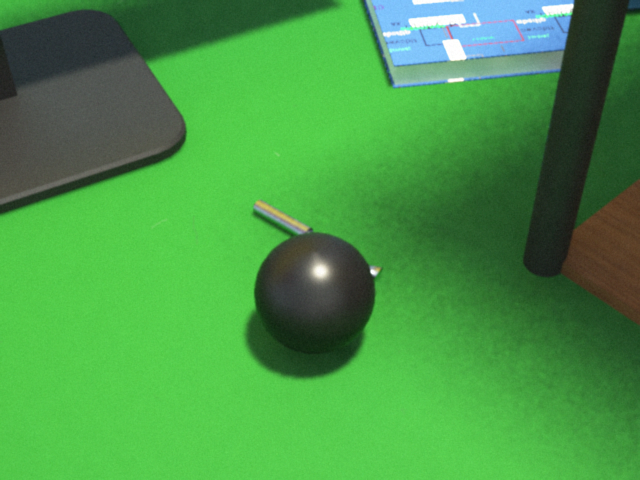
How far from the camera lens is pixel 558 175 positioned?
1.478 feet

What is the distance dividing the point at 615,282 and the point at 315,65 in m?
0.251

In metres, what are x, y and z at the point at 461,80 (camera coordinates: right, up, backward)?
(0.090, 0.101, -0.617)

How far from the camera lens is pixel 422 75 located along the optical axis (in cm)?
61.2

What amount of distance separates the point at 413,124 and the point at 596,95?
182 millimetres

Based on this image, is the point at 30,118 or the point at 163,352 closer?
the point at 163,352

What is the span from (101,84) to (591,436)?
0.360 m

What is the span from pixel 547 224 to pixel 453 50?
181 mm

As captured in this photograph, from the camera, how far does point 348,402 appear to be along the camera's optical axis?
0.444 metres

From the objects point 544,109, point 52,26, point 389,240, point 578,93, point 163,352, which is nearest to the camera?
point 578,93

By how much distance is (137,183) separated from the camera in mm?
552

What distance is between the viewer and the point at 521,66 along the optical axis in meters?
0.619

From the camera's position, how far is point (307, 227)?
51.4 centimetres

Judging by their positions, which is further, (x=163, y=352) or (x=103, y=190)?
(x=103, y=190)

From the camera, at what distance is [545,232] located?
477 millimetres

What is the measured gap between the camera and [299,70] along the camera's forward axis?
2.062 ft

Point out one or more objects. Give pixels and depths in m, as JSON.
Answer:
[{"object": "ball", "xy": [314, 293], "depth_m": 0.425}]

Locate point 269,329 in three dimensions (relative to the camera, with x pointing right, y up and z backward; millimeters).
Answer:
(-23, -41, -442)
